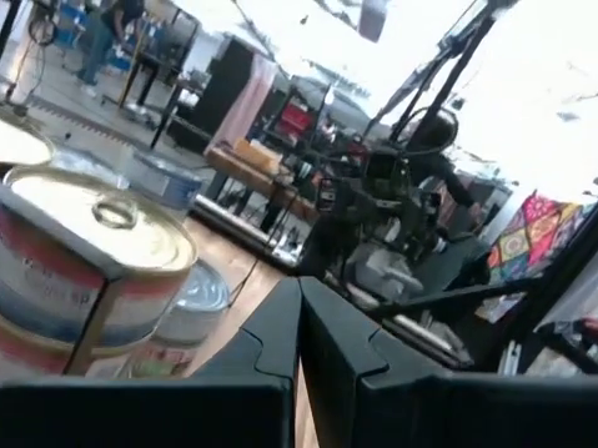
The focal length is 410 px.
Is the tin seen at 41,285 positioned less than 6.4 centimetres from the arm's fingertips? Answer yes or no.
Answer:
No
